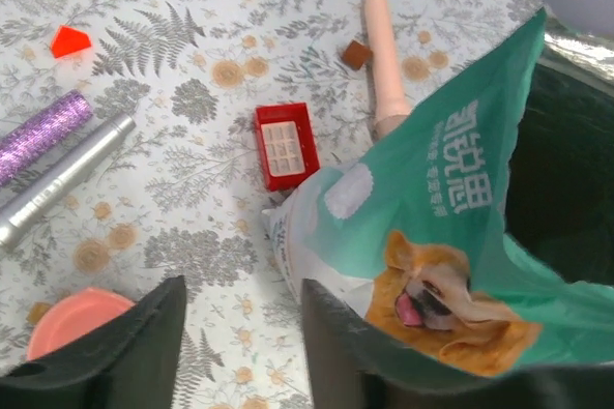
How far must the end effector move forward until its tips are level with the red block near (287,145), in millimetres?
approximately 367 mm
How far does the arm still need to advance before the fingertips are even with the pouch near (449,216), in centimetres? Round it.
approximately 9 cm
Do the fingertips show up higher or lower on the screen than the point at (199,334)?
higher
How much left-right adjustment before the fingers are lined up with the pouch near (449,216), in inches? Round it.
5 in to the right
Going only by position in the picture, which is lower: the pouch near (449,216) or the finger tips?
the finger tips
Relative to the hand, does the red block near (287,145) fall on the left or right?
right
